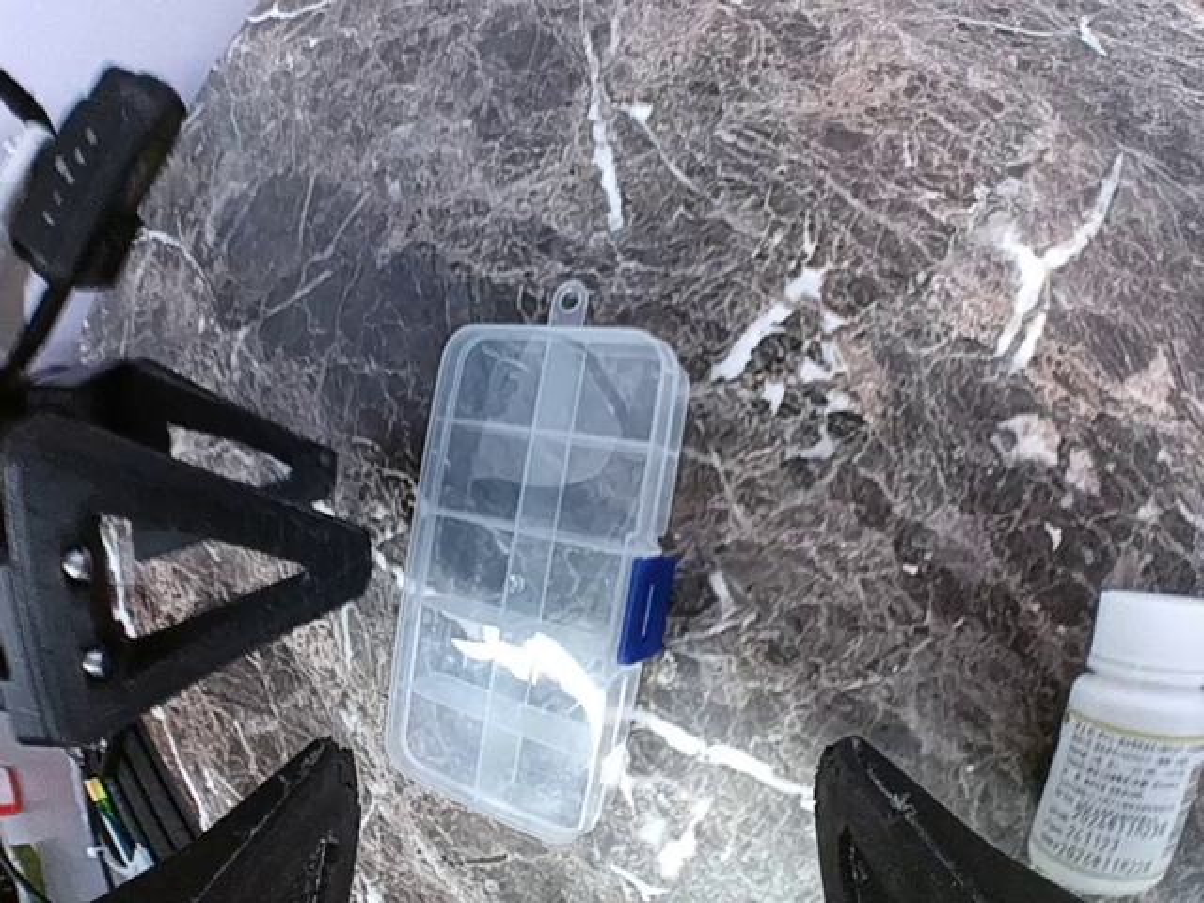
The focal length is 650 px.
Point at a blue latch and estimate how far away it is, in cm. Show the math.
Pixel: (642, 640)
Endpoints: (637, 663), (655, 557)
Span in pixels = sqrt((655 - 637)**2 + (663 - 557)**2) = 108 px
Physical span ~ 2.5 cm
Distance = focal length * physical span / span in pixels = 650 * 2.5 / 108 = 15.0 cm
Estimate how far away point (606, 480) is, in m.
0.16
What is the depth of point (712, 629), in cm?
15.1
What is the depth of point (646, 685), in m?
0.16
